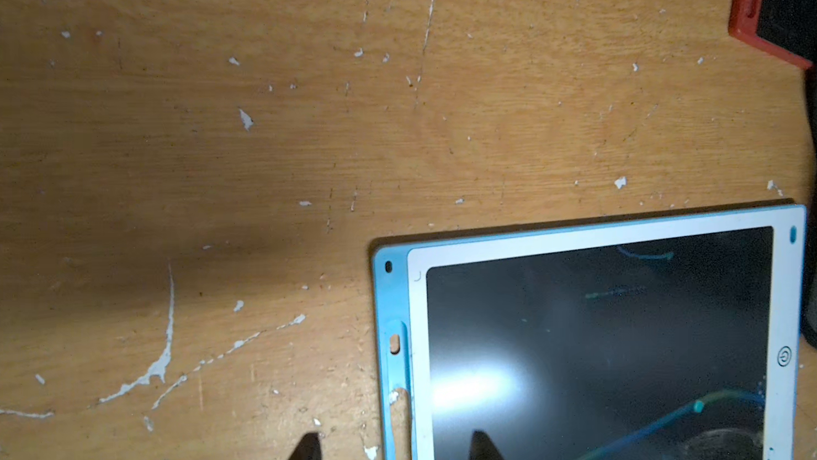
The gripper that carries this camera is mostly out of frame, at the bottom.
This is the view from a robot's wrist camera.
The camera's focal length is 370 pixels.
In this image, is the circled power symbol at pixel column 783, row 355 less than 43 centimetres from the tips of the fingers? Yes.
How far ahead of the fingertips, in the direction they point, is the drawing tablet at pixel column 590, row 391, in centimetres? 8.4
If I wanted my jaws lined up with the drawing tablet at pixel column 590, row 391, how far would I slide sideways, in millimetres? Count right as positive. 113
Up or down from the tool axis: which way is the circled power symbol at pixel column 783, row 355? down
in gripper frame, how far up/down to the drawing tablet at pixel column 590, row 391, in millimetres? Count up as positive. -75
